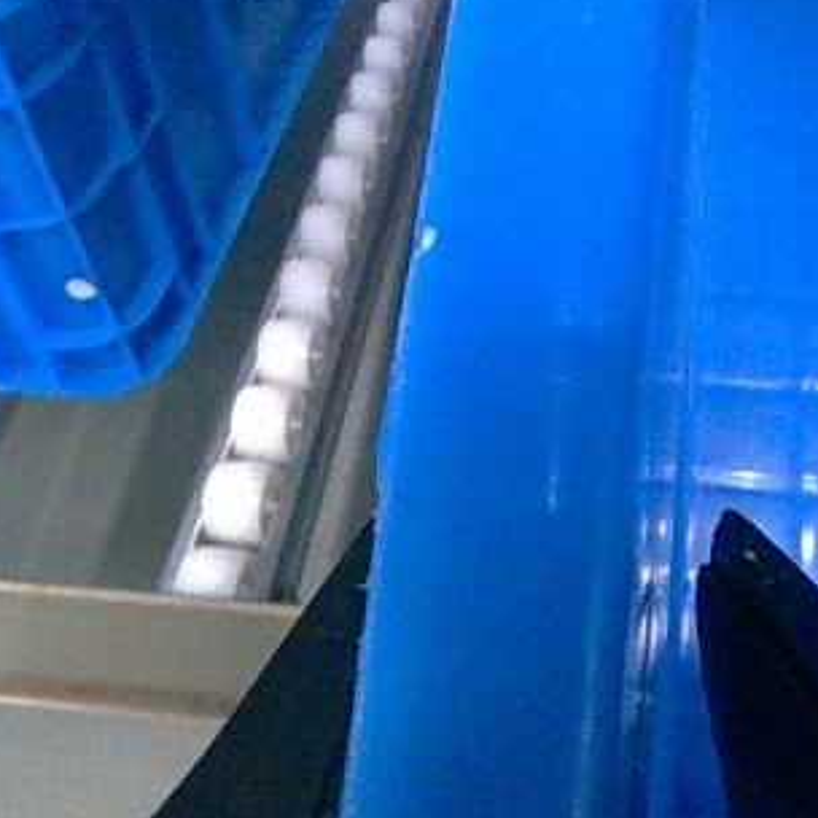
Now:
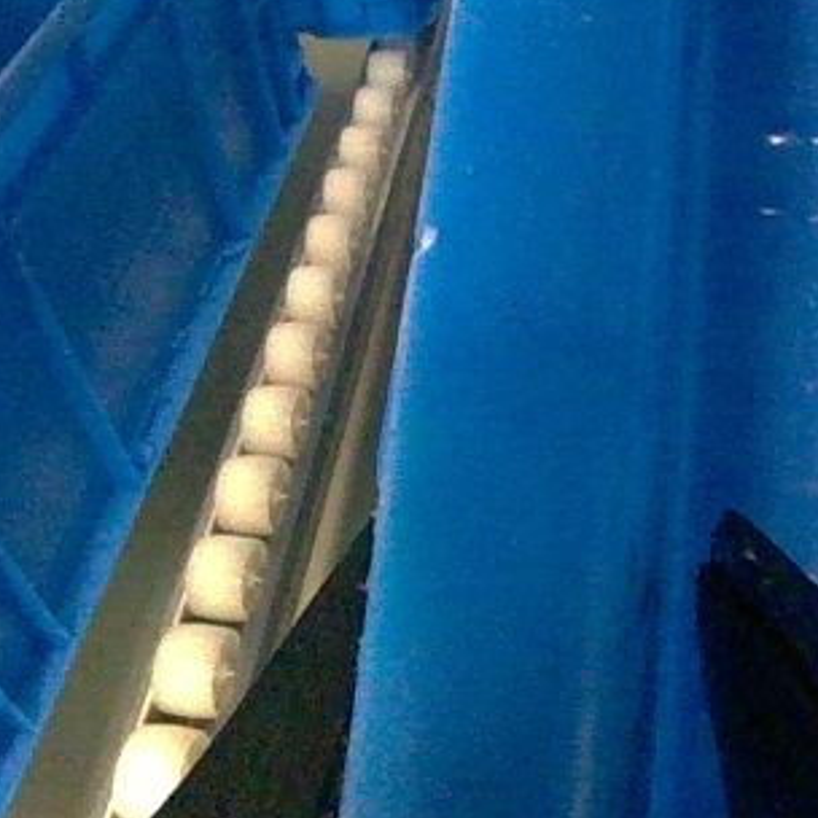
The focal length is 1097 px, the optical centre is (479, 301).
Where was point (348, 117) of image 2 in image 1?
out of view
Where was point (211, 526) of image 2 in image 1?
[311, 217]
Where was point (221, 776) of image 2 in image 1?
on the gripper
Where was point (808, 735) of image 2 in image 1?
on the gripper
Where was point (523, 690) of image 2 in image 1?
on the gripper
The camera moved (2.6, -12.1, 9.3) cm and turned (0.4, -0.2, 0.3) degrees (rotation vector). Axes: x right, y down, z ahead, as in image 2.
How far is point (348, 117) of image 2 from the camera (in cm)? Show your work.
Same point in image 1: out of view, so can't triangulate
Estimated depth ≈ 61.3 cm
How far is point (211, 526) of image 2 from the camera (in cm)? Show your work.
Same point in image 1: (311, 217)
Lens distortion: small
With the camera's turn undone = (311, 217) rotated by (-0.4, 0.2, -0.3) degrees = (315, 226)
Shift in y = 226 - 526 = -300 px
Pixels from centre = 226 - 301 = -75 px
Depth = (focal length · move down - pixels from centre · move ahead) / shift = (1097 · (-12.1) - (-75) · 9.3) / (-300) = (-13273.7 - (-697.5)) / (-300) = -12576.2 / (-300) = 41.9 cm
